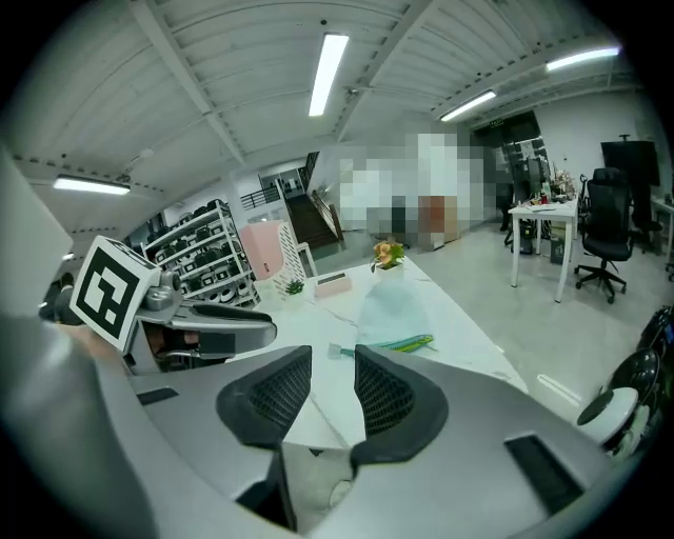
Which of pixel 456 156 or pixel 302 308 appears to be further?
pixel 456 156

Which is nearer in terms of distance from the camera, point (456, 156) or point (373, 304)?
point (373, 304)

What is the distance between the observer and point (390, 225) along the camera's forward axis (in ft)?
11.68

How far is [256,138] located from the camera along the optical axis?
7.258ft

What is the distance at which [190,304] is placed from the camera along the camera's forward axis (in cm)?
13.7

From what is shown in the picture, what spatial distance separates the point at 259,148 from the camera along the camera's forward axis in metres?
2.58

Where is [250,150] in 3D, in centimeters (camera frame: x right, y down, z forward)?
(-166.0, -229.5, 248.9)

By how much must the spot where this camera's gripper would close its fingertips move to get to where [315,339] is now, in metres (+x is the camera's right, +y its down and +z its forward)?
(-0.039, 0.123, 0.255)

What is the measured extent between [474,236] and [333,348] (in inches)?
150.91

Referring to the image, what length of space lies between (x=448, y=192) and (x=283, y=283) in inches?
151.66

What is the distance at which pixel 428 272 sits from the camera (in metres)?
2.03

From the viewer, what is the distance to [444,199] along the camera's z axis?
260.2 cm

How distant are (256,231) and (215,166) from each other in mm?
3470

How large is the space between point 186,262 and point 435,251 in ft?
15.57

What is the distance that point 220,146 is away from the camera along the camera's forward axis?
6.430 ft

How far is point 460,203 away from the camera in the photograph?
2941mm

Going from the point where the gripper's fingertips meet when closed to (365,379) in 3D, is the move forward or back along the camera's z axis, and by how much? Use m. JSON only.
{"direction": "back", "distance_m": 0.019}

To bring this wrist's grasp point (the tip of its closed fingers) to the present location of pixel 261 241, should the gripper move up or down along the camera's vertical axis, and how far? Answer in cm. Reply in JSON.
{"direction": "up", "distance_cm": 14.2}

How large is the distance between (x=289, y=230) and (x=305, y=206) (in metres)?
5.17

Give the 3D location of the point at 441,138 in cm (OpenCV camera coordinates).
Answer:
(238.4, -285.8, 255.5)

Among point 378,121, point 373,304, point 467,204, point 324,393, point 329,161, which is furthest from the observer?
point 329,161

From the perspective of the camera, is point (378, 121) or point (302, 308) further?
point (378, 121)

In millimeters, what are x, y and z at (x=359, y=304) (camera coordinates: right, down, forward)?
(73, 112, 454)

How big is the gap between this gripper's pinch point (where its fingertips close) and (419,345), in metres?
0.22

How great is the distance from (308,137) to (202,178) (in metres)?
2.35

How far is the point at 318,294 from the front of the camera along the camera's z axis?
57.4cm

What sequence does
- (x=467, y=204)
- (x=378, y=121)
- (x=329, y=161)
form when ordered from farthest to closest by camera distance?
(x=329, y=161) > (x=467, y=204) > (x=378, y=121)
